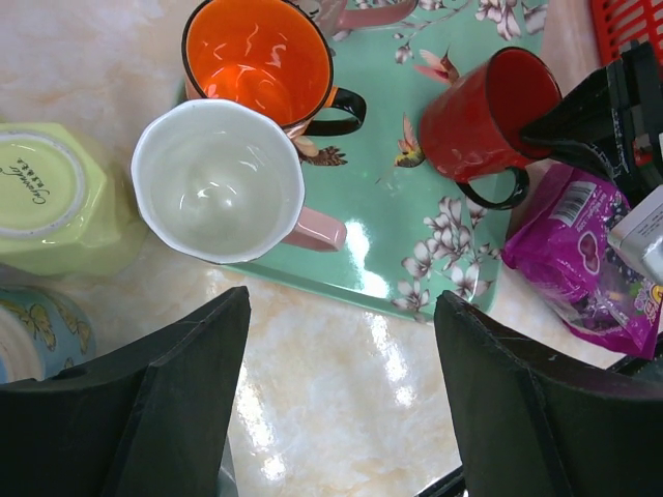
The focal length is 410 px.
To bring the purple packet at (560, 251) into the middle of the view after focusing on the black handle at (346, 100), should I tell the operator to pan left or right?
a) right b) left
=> a)
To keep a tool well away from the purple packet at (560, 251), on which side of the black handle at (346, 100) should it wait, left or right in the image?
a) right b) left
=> b)
